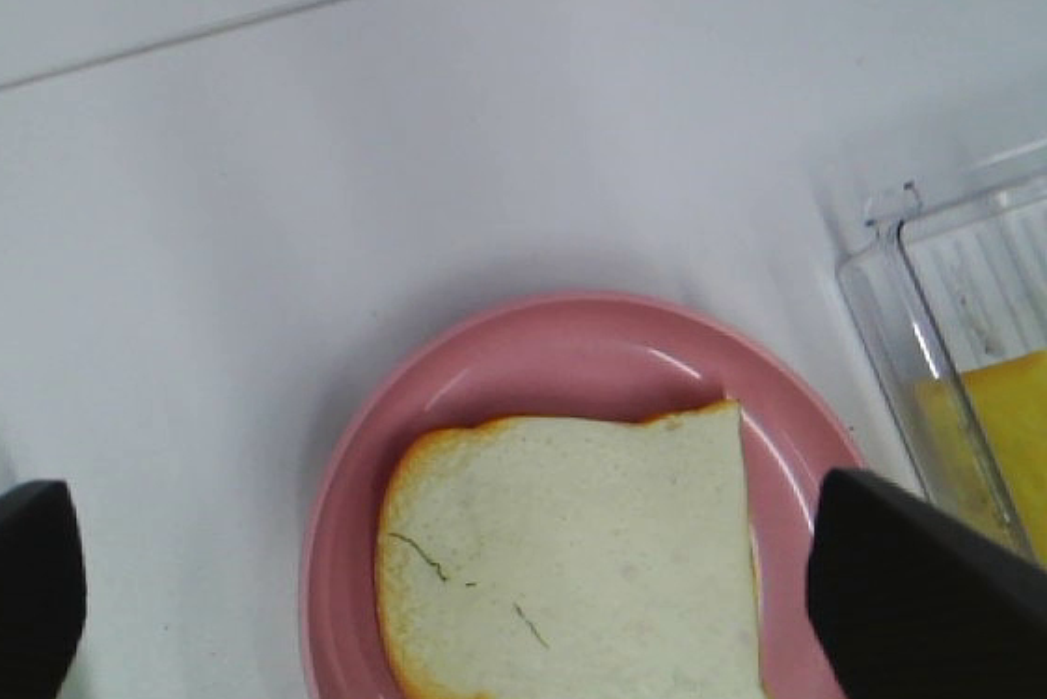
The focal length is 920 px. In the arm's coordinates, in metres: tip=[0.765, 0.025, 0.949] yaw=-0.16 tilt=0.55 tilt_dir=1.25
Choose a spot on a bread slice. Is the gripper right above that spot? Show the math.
Bread slice: pixel (565, 561)
Spot straight below the gripper: (374, 489)
Gap right in the image ≈ 0.064 m
Gap up in the image ≈ -0.022 m
Image right, in the arm's axes = (cos(yaw), sin(yaw)) = (cos(-0.16), sin(-0.16)) = (0.987, -0.159)
Image up, in the arm's axes = (-sin(yaw), cos(yaw)) = (0.159, 0.987)
Move = gap right · image right + gap up · image up = 0.064 · (0.987, -0.159) + (-0.022) · (0.159, 0.987) = (0.060, -0.032) m
New position = tip + move = (0.765, 0.025) + (0.060, -0.032) = (0.825, -0.007) m
Length of the move = √(0.060² + (-0.032)²) = 0.068 m
Lined up (within 0.02 m)? 0.068 ≥ 0.02, so no
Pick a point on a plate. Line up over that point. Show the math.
Plate: pixel (606, 356)
Spot straight below the gripper: (374, 489)
Gap right in the image ≈ 0.085 m
Gap up in the image ≈ 0.049 m
Image right, in the arm's axes = (cos(yaw), sin(yaw)) = (cos(-0.16), sin(-0.16)) = (0.987, -0.159)
Image up, in the arm's axes = (-sin(yaw), cos(yaw)) = (0.159, 0.987)
Move = gap right · image right + gap up · image up = 0.085 · (0.987, -0.159) + 0.049 · (0.159, 0.987) = (0.092, 0.035) m
New position = tip + move = (0.765, 0.025) + (0.092, 0.035) = (0.857, 0.060) m
Length of the move = √(0.092² + 0.035²) = 0.098 m
Lined up to begin with (within 0.02 m)? 0.098 ≥ 0.02, so no
